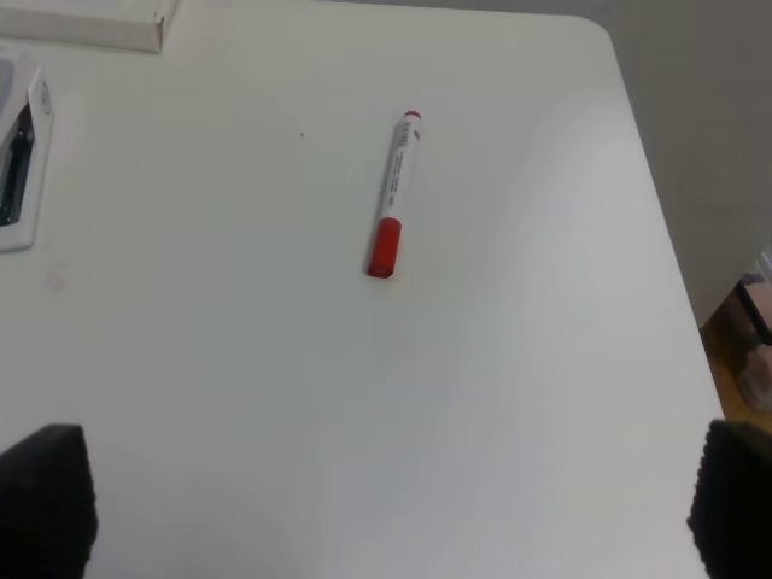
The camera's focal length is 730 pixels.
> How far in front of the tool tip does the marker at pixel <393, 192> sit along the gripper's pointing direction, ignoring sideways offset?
39.1 cm
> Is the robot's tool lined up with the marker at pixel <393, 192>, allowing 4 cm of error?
No
